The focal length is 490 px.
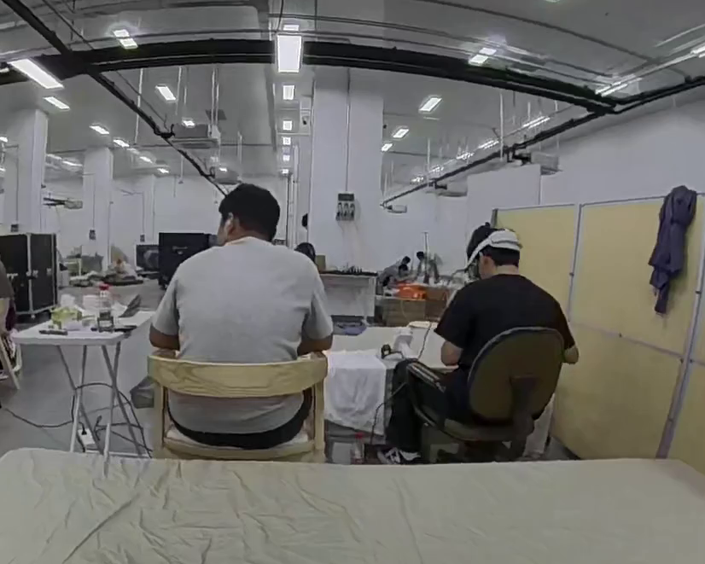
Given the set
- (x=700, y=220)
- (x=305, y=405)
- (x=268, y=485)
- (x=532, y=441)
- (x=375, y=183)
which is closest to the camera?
(x=268, y=485)

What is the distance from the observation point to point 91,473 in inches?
38.26

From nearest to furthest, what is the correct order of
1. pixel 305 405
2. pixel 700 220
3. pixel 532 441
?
1. pixel 305 405
2. pixel 700 220
3. pixel 532 441

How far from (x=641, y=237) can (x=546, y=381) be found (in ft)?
2.971

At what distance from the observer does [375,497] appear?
3.311 ft

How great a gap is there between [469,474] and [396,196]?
6476 millimetres

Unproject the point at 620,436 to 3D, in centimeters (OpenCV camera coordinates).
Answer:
(127.1, 66.8, 198.0)

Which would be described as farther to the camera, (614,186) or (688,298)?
(614,186)

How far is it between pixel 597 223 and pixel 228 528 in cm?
236.3

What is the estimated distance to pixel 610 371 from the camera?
215.4 centimetres

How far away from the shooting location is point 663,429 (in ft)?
5.641

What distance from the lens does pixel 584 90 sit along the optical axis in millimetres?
6683

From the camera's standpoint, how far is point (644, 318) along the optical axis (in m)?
1.971

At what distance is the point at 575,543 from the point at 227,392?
36.04 inches

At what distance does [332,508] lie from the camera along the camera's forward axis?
942 mm

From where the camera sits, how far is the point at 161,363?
1266 millimetres

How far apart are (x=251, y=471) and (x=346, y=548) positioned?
0.376 meters

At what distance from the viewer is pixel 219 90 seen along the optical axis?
22.729 ft

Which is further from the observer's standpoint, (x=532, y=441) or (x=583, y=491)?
(x=532, y=441)

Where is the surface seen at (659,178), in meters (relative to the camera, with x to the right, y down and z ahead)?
(4.739, -1.737, 6.577)

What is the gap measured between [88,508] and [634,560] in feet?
3.664

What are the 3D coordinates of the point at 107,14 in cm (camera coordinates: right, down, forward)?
(-332.4, -398.4, 577.9)

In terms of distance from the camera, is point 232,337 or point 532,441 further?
point 532,441
